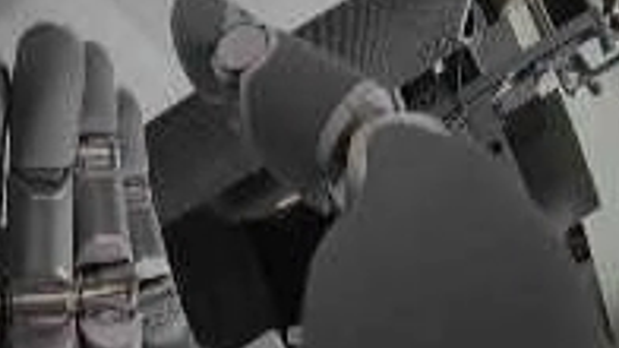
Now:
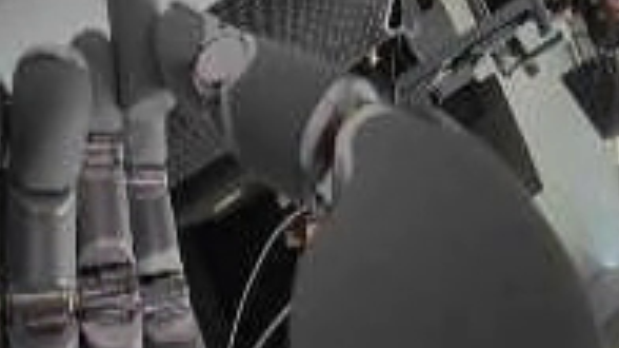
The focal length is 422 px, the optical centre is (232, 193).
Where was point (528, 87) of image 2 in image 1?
[591, 105]
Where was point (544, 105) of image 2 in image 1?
[606, 126]
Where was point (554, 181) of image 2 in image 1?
[612, 204]
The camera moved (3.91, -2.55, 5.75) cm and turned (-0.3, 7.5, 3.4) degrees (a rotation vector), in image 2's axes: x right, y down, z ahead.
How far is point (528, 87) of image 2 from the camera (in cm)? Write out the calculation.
Same point in image 1: (591, 105)
Lens distortion: too large to triangulate
Depth by eye: about 258.5 cm
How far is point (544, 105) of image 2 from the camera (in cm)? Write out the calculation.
Same point in image 1: (606, 126)
Lens distortion: too large to triangulate
Depth by eye: about 255.9 cm
